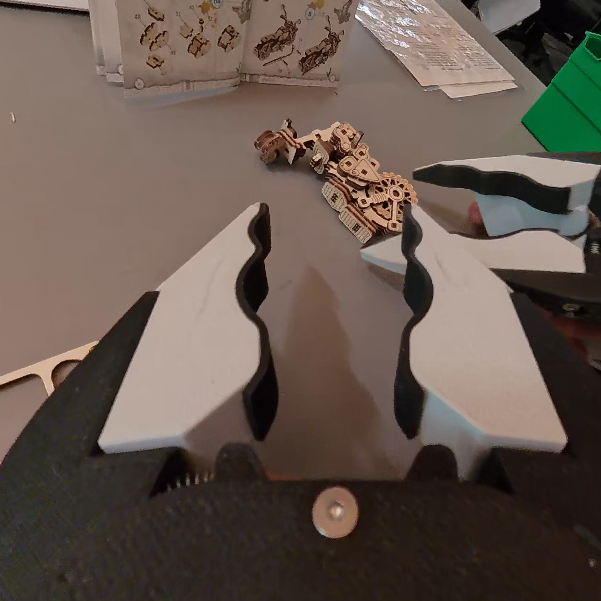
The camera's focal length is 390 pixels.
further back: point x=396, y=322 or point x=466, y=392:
Point x=396, y=322
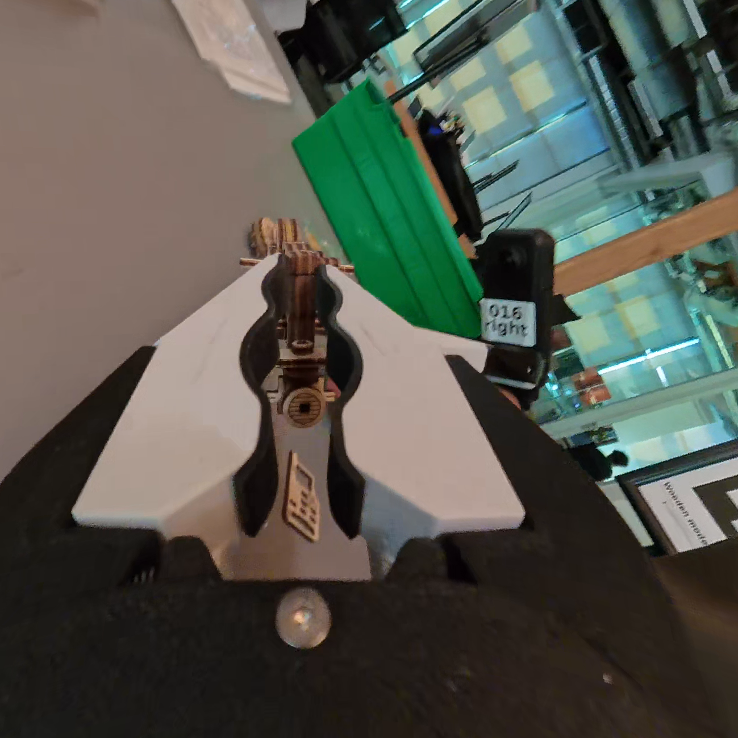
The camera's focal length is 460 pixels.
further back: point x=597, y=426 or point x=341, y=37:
Point x=597, y=426
